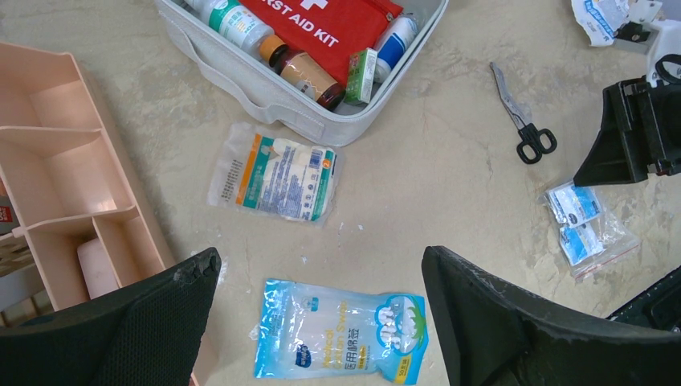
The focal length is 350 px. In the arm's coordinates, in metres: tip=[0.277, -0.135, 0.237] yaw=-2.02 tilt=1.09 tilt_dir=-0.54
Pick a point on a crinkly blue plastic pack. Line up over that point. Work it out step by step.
Crinkly blue plastic pack: at (336, 333)
Going straight down, the gripper lands at: (298, 273)
Gap right in the image: about 0.038 m
Gap up in the image: about -0.058 m
Image right, in the arm's axes = (cos(yaw), sin(yaw)) = (cos(-2.02), sin(-2.02)) = (-0.434, -0.901)
Image up, in the arm's axes = (-sin(yaw), cos(yaw)) = (0.901, -0.434)
Move = gap right * image right + gap up * image up = 0.038 * (-0.434, -0.901) + (-0.058) * (0.901, -0.434) = (-0.069, -0.009) m
New position = tip + move = (0.277, -0.135) + (-0.069, -0.009) = (0.208, -0.144) m
Distance to move = sqrt((-0.069)^2 + (-0.009)^2) = 0.070 m
Lined up already (within 0.02 m)? 0.070 >= 0.02, so no
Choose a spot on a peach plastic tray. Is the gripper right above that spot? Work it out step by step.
Peach plastic tray: at (71, 184)
Going straight down, the gripper lands at: (298, 273)
Gap right in the image: about -0.212 m
Gap up in the image: about 0.076 m
Image right, in the arm's axes = (cos(yaw), sin(yaw)) = (cos(-2.02), sin(-2.02)) = (-0.434, -0.901)
Image up, in the arm's axes = (-sin(yaw), cos(yaw)) = (0.901, -0.434)
Move = gap right * image right + gap up * image up = -0.212 * (-0.434, -0.901) + 0.076 * (0.901, -0.434) = (0.160, 0.158) m
New position = tip + move = (0.277, -0.135) + (0.160, 0.158) = (0.437, 0.023) m
Distance to move = sqrt(0.160^2 + 0.158^2) = 0.225 m
Lined up (within 0.02 m)? 0.225 >= 0.02, so no
